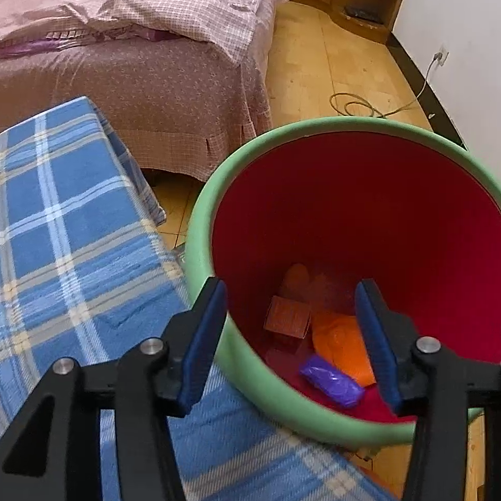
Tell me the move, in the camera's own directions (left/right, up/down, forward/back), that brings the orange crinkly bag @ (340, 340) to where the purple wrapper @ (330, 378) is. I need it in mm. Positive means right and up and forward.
-16, -24, -54
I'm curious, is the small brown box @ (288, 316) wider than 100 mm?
no
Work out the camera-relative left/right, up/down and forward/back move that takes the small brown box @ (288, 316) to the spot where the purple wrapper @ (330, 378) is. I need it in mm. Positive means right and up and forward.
47, -61, -43
